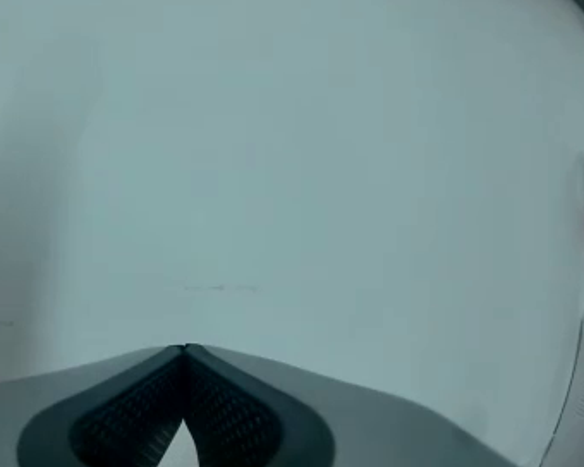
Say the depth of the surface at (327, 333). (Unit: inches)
The depth is 14.6 in.
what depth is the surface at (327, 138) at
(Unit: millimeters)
Somewhere near 387 mm.
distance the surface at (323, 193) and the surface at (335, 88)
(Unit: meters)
Around 0.174 m, point to point.
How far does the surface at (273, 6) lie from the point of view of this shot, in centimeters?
About 38.3 cm from the camera.
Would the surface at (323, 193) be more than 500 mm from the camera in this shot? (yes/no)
no
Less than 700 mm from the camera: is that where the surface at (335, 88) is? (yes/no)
yes
